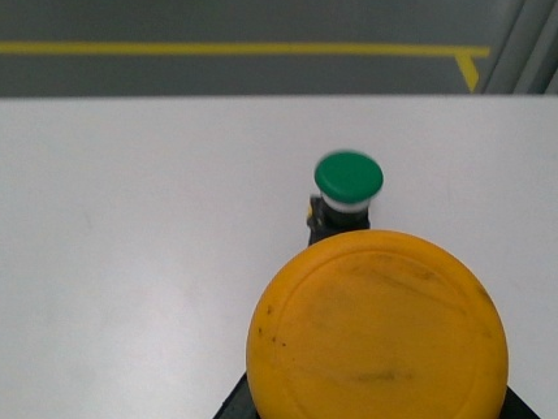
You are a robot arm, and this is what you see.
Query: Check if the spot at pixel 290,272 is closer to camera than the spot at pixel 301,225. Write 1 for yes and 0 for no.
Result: 1
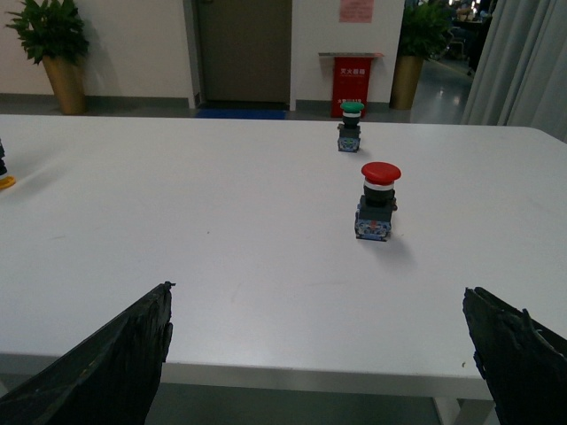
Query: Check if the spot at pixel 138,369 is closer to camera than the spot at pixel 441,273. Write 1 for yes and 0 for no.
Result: 1
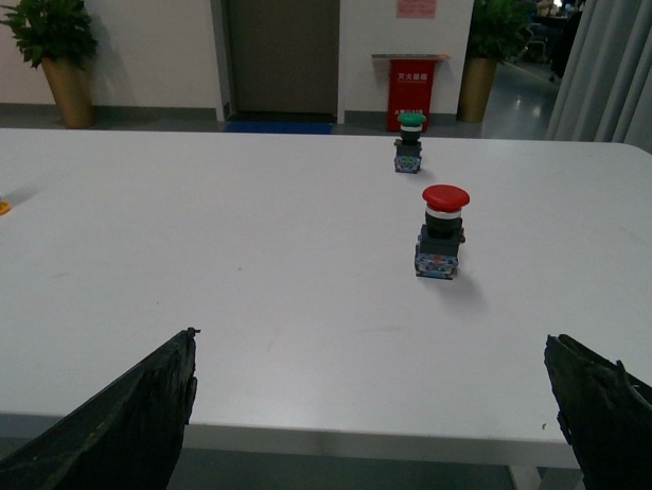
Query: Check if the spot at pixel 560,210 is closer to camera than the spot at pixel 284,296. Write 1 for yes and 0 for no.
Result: 0
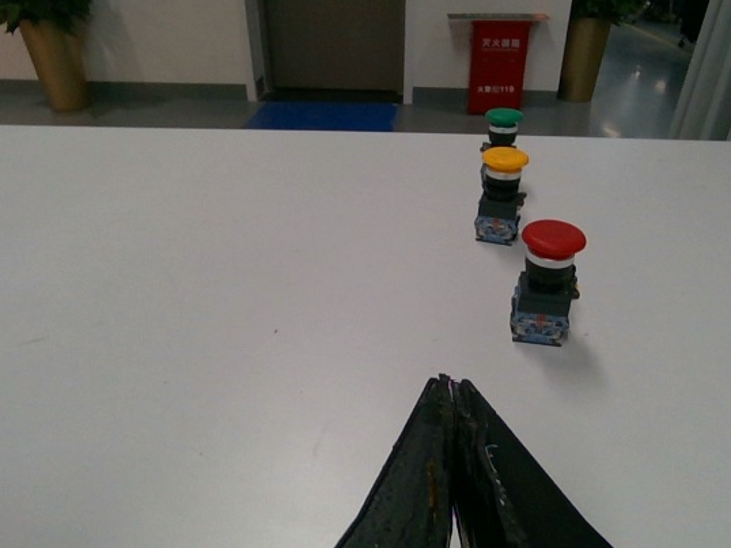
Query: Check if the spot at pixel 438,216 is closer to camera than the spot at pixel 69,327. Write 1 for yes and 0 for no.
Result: 0
